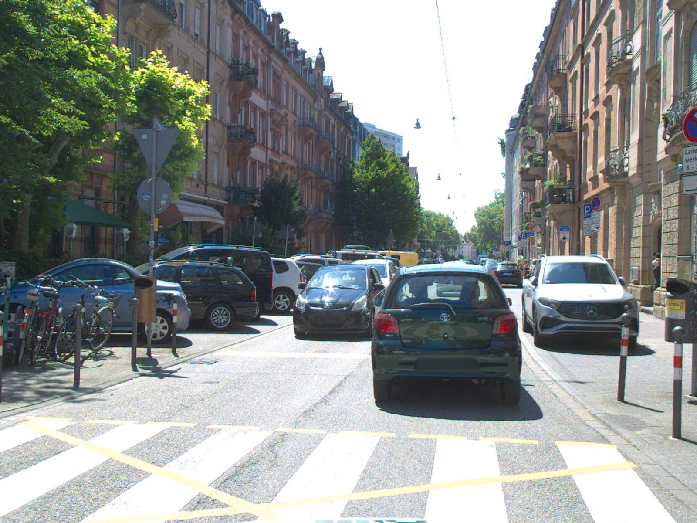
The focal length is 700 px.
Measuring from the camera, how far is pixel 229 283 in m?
15.9

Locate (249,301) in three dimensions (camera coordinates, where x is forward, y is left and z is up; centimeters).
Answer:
(1601, 225, -87)

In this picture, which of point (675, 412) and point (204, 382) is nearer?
point (675, 412)

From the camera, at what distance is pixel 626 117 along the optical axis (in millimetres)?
25952

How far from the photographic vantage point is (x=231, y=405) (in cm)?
766

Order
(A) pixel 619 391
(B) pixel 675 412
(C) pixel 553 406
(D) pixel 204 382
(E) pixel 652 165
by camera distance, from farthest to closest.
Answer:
(E) pixel 652 165, (D) pixel 204 382, (A) pixel 619 391, (C) pixel 553 406, (B) pixel 675 412

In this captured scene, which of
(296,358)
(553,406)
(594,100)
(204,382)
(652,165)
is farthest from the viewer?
(594,100)

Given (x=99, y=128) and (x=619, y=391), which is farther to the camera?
(x=99, y=128)

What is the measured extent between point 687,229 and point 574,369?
387 inches

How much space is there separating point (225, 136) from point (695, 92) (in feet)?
99.5

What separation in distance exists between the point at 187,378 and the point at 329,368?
214 cm

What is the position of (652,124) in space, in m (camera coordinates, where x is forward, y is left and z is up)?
(21.98, -9.42, 4.05)

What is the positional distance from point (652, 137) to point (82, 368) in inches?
731

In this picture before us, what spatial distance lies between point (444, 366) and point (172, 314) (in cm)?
738

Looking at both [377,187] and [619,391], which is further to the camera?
[377,187]

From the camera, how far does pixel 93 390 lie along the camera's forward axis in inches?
334

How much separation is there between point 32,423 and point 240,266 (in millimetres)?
9674

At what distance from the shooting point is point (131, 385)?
9.00 meters

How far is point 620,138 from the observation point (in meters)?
26.2

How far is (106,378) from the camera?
9.21 metres

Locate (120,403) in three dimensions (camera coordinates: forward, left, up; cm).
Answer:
(780, 254, -151)

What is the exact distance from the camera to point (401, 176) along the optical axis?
72.3m

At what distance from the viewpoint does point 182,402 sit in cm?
790
